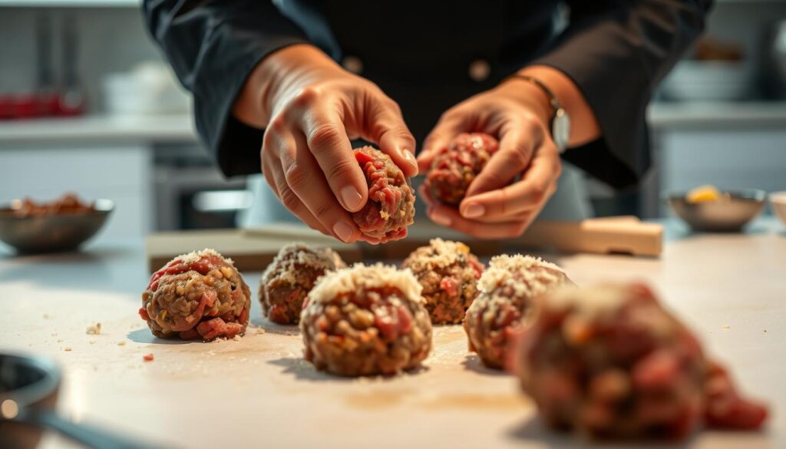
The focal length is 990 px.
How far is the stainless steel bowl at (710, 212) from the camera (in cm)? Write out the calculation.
Edges: (669, 206), (765, 202)
True size ~ 7.7 cm
Apparent size = sqrt((765 - 669)**2 + (206 - 202)**2) = 96 px
Distance = focal length * true size / apparent size = 990 * 7.7 / 96 = 79.4 cm
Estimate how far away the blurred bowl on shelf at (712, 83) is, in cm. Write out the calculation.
Edges: (662, 81), (754, 81)
True size ~ 14.6 cm
Apparent size = 754 - 662 = 92 px
Distance = focal length * true size / apparent size = 990 * 14.6 / 92 = 157.1 cm
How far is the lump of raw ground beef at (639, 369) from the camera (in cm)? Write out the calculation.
Edges: (535, 405), (768, 406)
True size ~ 7.3 cm
Apparent size = sqrt((768 - 535)**2 + (406 - 405)**2) = 233 px
Distance = focal length * true size / apparent size = 990 * 7.3 / 233 = 31.0 cm
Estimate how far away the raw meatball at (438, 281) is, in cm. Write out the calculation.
Edges: (421, 246), (461, 322)
True size ~ 4.4 cm
Apparent size = sqrt((461 - 421)**2 + (322 - 246)**2) = 86 px
Distance = focal length * true size / apparent size = 990 * 4.4 / 86 = 50.7 cm
